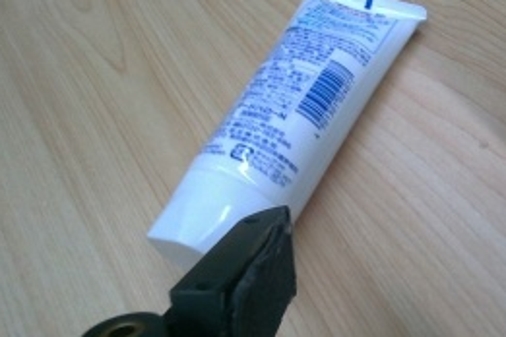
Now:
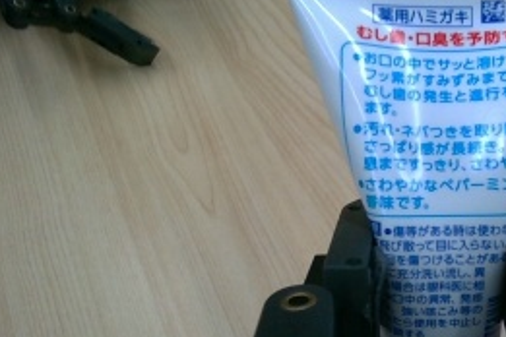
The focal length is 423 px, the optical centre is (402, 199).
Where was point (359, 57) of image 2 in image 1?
moved
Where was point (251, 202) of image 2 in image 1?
[169, 57]
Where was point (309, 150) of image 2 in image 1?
[236, 2]
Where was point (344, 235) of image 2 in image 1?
on the gripper
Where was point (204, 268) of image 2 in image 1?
[114, 126]
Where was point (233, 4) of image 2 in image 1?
out of view
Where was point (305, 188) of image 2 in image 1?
[233, 40]
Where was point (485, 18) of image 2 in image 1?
out of view
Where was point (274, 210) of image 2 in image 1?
[197, 63]
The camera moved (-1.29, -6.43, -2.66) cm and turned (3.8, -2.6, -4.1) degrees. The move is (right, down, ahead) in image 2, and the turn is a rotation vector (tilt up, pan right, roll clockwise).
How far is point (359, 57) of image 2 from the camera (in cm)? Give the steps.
Match in image 1: it moved, so can't triangulate
Depth ≈ 7.2 cm
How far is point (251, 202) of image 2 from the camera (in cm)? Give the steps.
Match in image 1: (169, 57)
Lens distortion: small
With the camera's turn undone = (169, 57) rotated by (-3.8, 2.6, 4.1) degrees = (207, 76)
Disparity in y = 76 - 202 = -126 px
Pixels from centre = 76 - 199 = -123 px
Depth = (focal length × move down - pixels from centre × move ahead) / disparity = (423 × (-6.43) - (-123) × (-2.66)) / (-126) = (-2719.89 - 327.18) / (-126) = -3047.07 / (-126) = 24.2 cm
